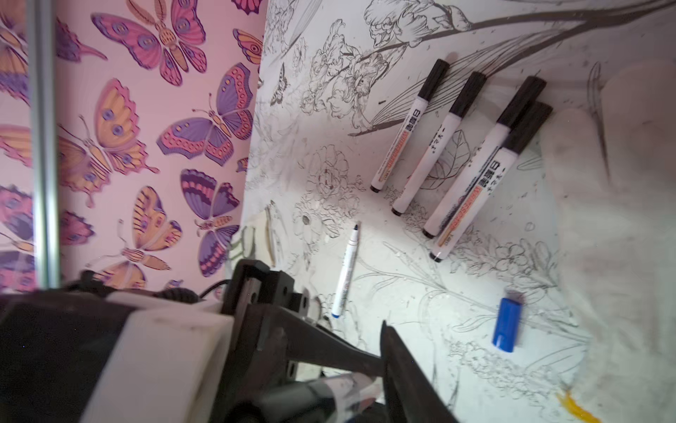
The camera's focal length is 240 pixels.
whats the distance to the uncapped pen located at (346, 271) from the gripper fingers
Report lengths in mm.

approx. 224 mm

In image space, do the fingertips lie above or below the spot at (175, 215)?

below

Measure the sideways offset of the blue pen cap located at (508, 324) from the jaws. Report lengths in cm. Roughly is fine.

right 13 cm

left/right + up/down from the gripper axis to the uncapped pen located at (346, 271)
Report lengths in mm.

right 17 mm / down 125 mm

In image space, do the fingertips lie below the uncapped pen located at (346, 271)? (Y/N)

Y

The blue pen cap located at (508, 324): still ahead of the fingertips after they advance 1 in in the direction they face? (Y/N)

Y

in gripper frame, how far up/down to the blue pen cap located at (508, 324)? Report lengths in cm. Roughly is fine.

down 6 cm

